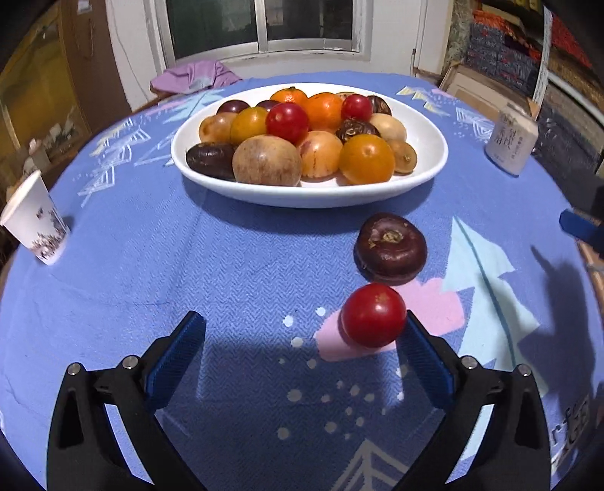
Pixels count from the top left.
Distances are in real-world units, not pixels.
If I drew a straight line from point (429, 292) to point (446, 334), how long would it be? A rough figure will do. Reply in plain English. About 0.03 m.
What depth would a depth sensor at the camera report for point (429, 292)? A rough figure will do. Reply in plain English. Maybe 0.12 m.
Where along the depth axis is point (332, 381), counting from the camera? A rough figure will do. Reply in plain English. Its depth is about 0.10 m.
What's the distance from my viewpoint to point (463, 273)? A rough figure will do. Reply in plain English. Point (463, 273) sits about 0.13 m away.
Depth comparison between point (446, 334) and point (341, 104): which is farther? Reply in plain English. Point (341, 104) is the farther one.
